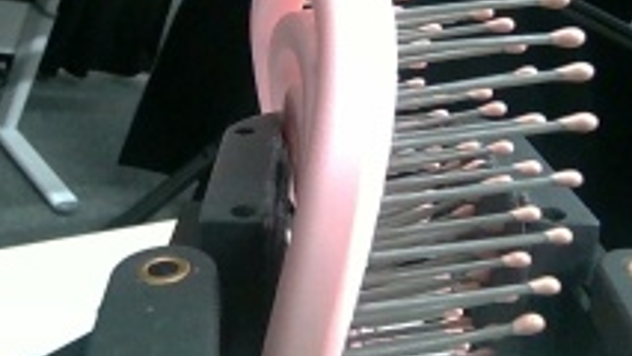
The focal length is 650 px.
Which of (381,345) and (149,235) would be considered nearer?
(381,345)

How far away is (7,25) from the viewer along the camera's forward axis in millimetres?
1684

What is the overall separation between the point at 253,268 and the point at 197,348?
2.0 centimetres

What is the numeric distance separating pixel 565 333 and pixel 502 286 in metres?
0.010

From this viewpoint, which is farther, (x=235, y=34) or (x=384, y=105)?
(x=235, y=34)

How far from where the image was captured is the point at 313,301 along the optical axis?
0.223ft

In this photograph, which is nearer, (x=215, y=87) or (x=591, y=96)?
(x=591, y=96)

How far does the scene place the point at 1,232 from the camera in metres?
1.510

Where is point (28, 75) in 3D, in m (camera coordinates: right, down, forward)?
(-0.787, -0.280, 1.733)

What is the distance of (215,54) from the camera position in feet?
5.276

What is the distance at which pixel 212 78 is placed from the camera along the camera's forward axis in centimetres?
163.2

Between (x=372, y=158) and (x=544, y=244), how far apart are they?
3.0 cm

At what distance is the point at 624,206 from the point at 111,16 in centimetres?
177.9

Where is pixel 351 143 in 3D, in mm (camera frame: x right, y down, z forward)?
(4, -4, 66)

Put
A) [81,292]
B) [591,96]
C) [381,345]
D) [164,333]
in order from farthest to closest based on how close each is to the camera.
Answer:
[591,96], [81,292], [381,345], [164,333]

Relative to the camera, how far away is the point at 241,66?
159.5cm

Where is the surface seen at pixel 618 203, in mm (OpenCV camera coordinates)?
(592, 48, 1268)

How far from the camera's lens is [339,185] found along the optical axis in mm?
66

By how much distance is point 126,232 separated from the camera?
0.561 m

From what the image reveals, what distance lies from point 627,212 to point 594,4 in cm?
41.0

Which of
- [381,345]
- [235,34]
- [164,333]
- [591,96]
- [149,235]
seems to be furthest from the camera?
[235,34]

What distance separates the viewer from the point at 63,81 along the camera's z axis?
2.256 m

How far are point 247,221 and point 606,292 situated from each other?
0.137ft
